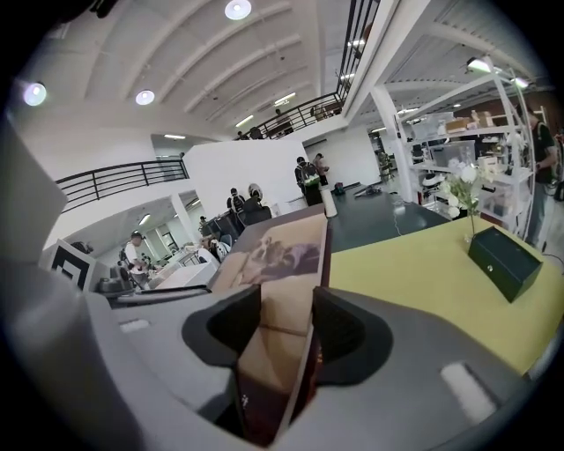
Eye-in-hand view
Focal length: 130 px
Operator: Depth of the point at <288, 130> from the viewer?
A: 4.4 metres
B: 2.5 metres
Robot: A: 4.4 metres
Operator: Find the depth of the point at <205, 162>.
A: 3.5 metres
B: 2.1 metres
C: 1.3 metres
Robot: A: 3.5 metres
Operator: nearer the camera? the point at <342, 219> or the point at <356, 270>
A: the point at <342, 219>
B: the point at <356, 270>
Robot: B: the point at <356, 270>
